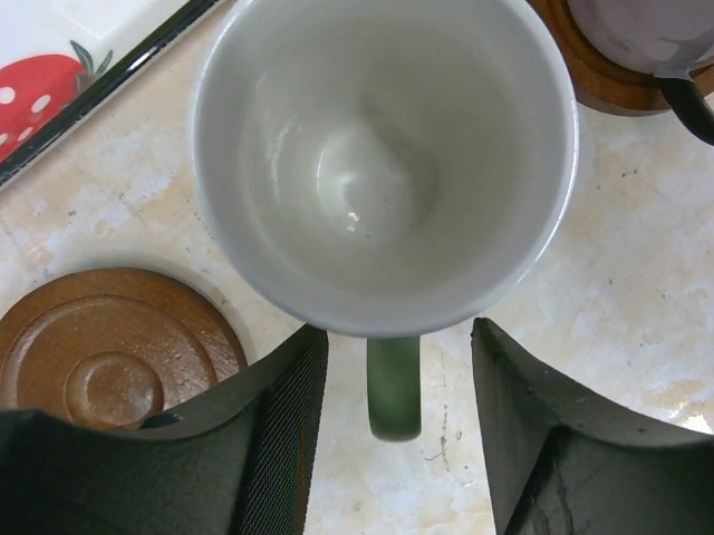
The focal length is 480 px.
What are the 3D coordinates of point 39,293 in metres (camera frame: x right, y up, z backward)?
(-0.130, -0.011, -0.209)

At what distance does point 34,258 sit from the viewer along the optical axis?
0.217 m

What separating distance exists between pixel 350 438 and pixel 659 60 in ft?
0.659

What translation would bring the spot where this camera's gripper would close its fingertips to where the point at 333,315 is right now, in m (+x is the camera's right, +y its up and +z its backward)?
(-0.018, 0.009, 0.045)

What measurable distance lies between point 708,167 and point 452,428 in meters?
0.167

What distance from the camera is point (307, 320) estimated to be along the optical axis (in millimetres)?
103

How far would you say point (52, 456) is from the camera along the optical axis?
37 mm

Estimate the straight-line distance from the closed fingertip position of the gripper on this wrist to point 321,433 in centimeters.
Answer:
9.6

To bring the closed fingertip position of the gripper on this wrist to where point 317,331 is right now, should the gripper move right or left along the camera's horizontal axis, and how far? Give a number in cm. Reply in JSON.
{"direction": "left", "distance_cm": 2.4}

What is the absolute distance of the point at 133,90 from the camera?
0.209 meters

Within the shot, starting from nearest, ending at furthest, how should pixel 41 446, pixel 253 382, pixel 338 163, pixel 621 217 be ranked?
pixel 41 446 → pixel 253 382 → pixel 338 163 → pixel 621 217

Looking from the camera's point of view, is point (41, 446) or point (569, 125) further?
point (569, 125)

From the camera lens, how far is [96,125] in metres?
0.211

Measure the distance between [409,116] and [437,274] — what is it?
4.5cm

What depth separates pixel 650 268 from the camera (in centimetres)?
20.9

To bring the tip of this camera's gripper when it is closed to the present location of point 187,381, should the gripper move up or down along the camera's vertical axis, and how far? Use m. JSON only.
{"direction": "down", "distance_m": 0.029}

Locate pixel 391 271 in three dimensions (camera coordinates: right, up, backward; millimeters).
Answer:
(8, -1, -115)

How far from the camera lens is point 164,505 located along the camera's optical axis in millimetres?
54

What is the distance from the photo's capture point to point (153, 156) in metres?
0.212

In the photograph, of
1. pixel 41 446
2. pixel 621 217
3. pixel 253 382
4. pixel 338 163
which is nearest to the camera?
pixel 41 446

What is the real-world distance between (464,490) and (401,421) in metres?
0.127

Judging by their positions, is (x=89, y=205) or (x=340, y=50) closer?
(x=340, y=50)

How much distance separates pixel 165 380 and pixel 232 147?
141mm

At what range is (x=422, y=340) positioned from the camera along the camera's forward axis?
0.215m

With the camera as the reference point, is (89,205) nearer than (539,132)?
No

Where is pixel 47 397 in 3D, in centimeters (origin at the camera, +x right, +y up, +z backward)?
(-13.0, -5.5, -21.4)

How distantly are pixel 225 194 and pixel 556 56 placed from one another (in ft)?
0.242
